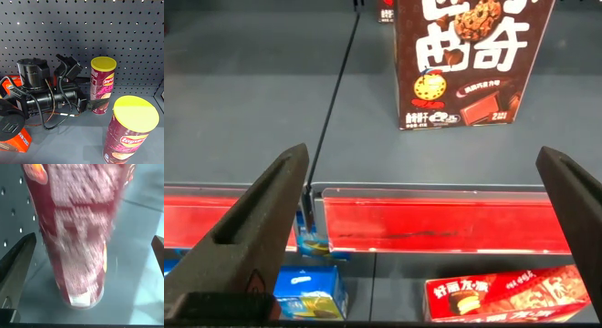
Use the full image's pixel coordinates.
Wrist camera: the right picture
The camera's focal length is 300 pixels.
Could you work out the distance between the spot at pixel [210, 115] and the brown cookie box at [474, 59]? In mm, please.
220 mm.
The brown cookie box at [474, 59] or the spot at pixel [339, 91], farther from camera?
The spot at pixel [339, 91].
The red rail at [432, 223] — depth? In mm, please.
197 mm.
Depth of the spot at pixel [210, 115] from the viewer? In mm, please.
264 mm.
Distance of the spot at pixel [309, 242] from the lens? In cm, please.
21.2 cm.
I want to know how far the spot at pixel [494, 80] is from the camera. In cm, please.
20.4 cm.
